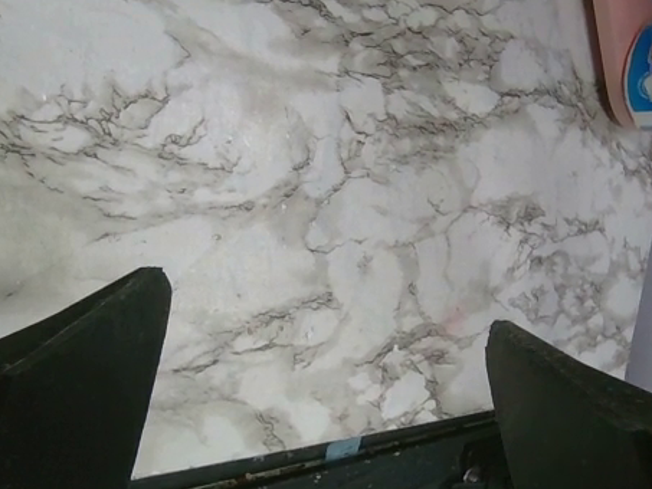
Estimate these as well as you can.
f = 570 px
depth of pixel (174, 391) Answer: 34.4cm
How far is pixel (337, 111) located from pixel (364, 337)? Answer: 17.2cm
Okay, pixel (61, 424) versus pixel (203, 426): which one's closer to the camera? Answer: pixel (61, 424)
